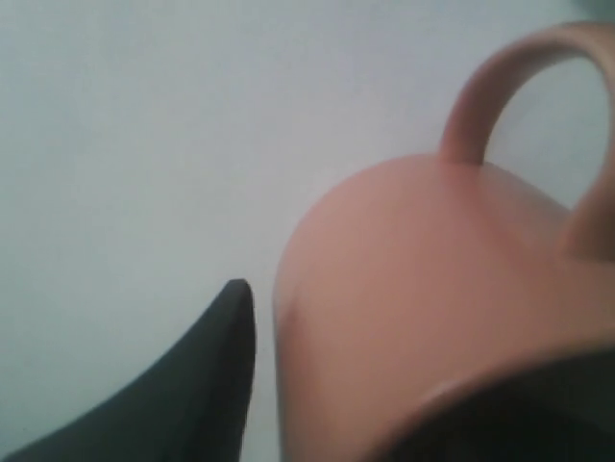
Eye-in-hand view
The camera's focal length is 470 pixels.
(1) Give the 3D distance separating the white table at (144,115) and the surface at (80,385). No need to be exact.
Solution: 9 cm.
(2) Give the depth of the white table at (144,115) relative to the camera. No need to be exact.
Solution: 13 cm.
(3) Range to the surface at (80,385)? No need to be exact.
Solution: 15 cm.
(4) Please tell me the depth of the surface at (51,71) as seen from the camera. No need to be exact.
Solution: 13 cm.
